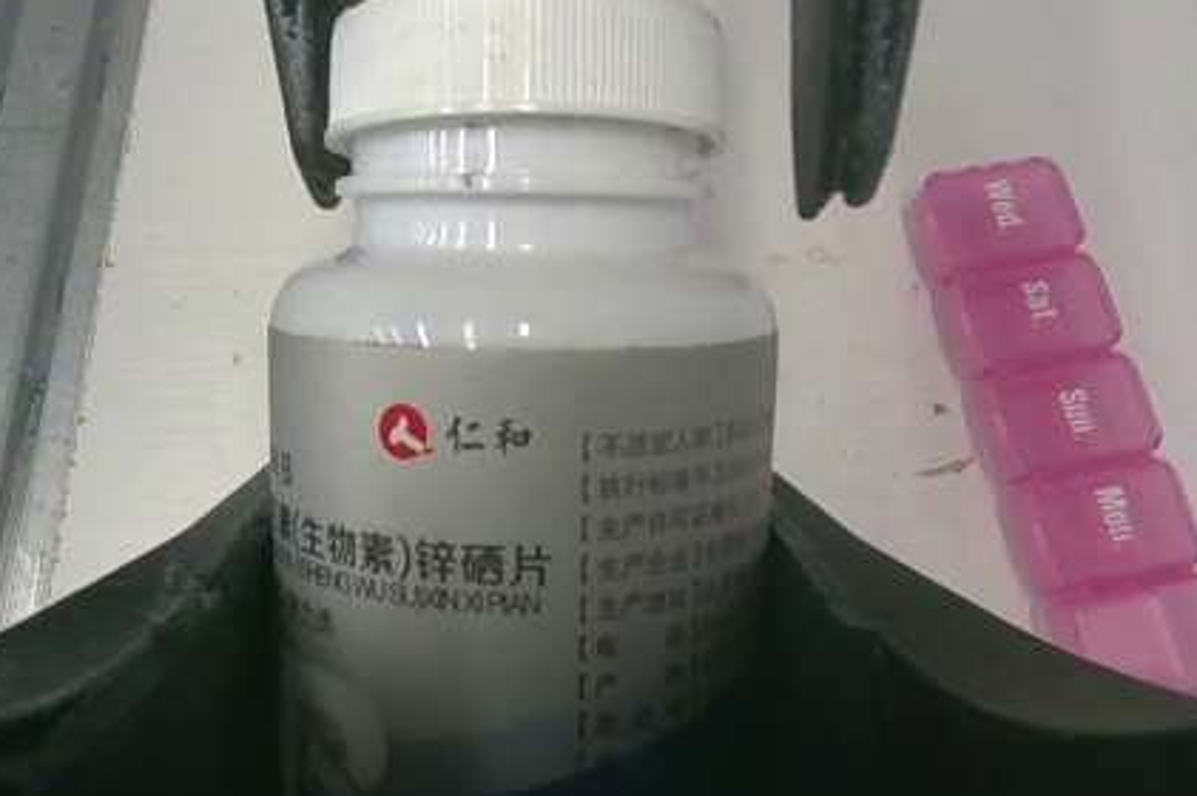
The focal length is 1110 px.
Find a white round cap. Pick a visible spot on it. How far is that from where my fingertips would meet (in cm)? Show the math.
Where the fingertips would meet: at (522, 475), depth ≈ 14.9 cm
White round cap: at (476, 49), depth ≈ 9.3 cm
Forward = object depth − fingertip depth = 9.3 − 14.9 = -5.6 cm
Right of the fingertips ≈ -0.3 cm
Down from the fingertips ≈ -4.2 cm
Straight-line distance = √(forward² + right² + down²) = √((-5.6)² + (-0.3)² + (-4.2)²) = 7.0 cm
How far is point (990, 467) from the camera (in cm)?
28.8
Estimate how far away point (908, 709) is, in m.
0.07
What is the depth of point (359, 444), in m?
0.09
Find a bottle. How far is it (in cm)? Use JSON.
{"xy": [524, 390], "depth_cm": 9.0}
